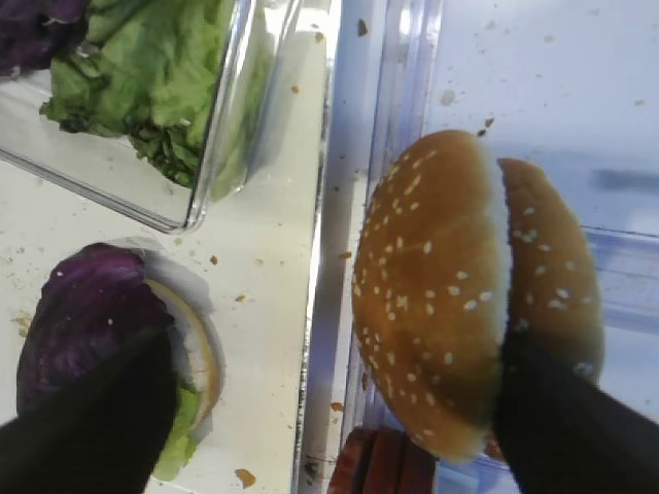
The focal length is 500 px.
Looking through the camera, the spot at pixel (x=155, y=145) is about 21.3 centimeters away.
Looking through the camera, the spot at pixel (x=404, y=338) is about 12.8 centimeters away.
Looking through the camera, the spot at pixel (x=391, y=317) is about 13.2 centimeters away.
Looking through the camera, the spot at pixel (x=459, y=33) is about 18.5 centimeters away.
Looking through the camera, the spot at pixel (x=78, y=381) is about 9.4 centimeters away.
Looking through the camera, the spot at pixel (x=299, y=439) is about 22.1 centimeters away.
